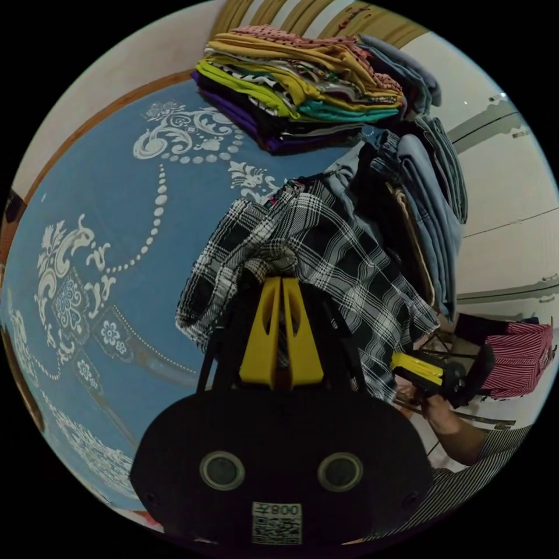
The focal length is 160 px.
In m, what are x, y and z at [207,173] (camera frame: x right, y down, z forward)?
(-0.137, -0.206, 0.245)

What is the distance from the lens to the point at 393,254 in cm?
29.5

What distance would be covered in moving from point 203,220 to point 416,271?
42.2 centimetres

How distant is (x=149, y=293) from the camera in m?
0.20

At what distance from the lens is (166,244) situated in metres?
0.21

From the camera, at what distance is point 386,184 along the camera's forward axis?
21.6cm

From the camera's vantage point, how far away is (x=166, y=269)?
21.1 centimetres

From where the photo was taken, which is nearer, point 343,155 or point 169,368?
point 169,368

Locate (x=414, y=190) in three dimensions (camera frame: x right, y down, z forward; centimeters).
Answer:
(20.5, -14.3, 17.5)

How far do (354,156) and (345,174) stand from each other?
0.11 meters

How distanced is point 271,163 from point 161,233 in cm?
25.1

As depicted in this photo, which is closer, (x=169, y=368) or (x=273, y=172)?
(x=169, y=368)

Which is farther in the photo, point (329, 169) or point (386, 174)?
point (329, 169)

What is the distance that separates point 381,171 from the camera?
20.8 cm

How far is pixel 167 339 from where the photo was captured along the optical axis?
20.0 centimetres

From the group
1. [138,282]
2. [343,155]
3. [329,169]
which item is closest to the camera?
[138,282]

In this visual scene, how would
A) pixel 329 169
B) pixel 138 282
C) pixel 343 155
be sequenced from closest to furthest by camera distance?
pixel 138 282
pixel 329 169
pixel 343 155

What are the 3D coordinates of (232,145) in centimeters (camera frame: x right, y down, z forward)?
(-10.3, -29.5, 26.6)

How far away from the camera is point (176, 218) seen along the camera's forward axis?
8.76 inches

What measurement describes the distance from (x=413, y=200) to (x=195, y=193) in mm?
362

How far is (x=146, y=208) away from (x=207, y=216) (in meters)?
0.12

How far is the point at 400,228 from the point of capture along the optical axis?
25.1cm

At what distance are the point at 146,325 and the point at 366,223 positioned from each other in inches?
17.28
